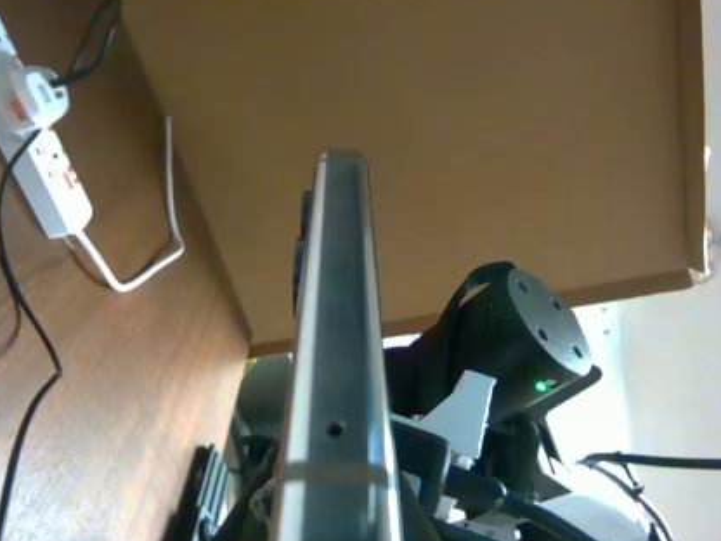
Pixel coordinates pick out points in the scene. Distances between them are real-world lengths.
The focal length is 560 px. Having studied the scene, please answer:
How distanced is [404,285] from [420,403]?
0.736 meters

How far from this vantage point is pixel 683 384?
3268mm

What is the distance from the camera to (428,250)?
0.969 m

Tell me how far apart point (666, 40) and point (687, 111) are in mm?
109

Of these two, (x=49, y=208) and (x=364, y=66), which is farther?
(x=364, y=66)

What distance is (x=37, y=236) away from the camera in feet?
1.689

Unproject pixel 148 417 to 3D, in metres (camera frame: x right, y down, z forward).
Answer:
(-0.242, 0.167, 0.633)

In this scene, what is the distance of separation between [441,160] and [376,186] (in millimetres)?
111

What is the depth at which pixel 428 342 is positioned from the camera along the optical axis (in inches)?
11.10

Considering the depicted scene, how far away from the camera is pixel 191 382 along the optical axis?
2.513ft

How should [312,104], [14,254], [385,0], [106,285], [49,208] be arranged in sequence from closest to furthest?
[14,254] → [49,208] → [106,285] → [385,0] → [312,104]

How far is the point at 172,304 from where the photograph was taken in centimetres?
76.7

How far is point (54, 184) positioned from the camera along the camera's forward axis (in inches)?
20.31

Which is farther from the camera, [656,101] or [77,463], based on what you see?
[656,101]

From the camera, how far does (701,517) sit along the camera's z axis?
11.984ft

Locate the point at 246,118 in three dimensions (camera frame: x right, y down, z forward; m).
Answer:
(-0.182, -0.242, 0.889)

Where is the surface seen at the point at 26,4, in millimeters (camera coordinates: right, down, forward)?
(-362, -288, 587)

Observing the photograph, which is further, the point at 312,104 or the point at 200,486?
the point at 312,104

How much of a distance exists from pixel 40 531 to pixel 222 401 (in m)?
0.430

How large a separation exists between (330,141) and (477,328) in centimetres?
68.6

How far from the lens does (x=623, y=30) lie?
799 mm

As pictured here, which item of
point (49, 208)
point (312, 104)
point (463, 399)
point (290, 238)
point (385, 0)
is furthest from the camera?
point (290, 238)

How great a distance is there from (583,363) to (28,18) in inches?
25.34
